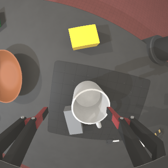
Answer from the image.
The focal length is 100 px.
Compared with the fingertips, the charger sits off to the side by 33.4 cm to the right.
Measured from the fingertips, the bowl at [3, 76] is 26.3 cm away.
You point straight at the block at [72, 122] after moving 1.2 cm to the left and 7.2 cm down.
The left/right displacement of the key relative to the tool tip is 11.7 cm to the right.
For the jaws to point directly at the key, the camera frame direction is down.
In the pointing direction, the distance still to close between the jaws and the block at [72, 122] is 8.7 cm.
